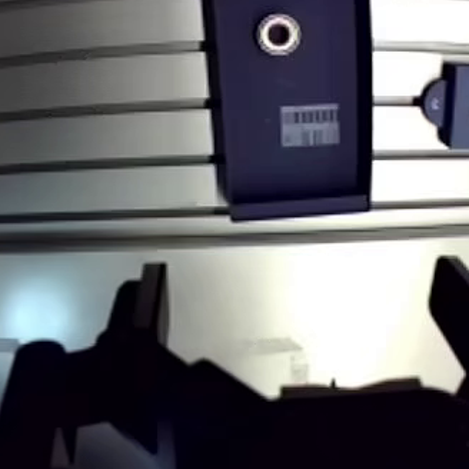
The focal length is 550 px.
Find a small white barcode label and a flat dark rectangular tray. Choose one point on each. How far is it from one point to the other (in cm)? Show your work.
Small white barcode label: pixel (310, 123), depth ≈ 46.3 cm
Flat dark rectangular tray: pixel (246, 122), depth ≈ 46.4 cm
Gap in the image plane ≈ 5.6 cm
Depth gap = 46.4 - 46.3 = 0.1 cm
Total distance = √(gap in the image plane² + depth gap²) = √(5.6² + 0.1²) = 5.6 cm
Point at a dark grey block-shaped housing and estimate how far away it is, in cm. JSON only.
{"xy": [458, 126], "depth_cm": 44.3}
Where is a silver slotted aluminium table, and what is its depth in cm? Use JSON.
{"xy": [32, 165], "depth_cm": 49.1}
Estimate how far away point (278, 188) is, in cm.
48.6
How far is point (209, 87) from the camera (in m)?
0.459
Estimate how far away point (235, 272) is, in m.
0.514
